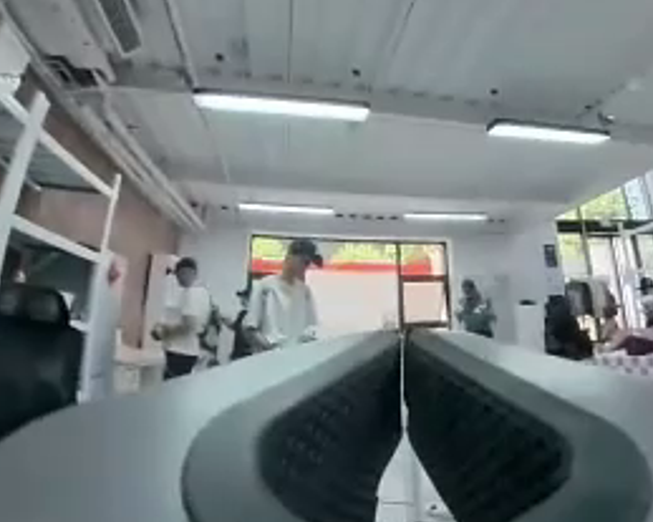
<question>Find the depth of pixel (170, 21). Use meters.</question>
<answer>About 2.06 m.</answer>
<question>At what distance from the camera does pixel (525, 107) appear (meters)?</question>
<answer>About 2.81 m.</answer>
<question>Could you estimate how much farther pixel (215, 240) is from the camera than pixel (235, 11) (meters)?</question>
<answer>About 3.64 m.</answer>
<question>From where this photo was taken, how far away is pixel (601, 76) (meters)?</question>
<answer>About 2.26 m.</answer>
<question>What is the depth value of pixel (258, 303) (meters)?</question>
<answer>About 2.24 m.</answer>
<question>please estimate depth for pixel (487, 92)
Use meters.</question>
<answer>About 2.65 m.</answer>
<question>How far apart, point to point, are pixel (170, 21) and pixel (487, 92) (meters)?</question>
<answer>About 2.43 m.</answer>
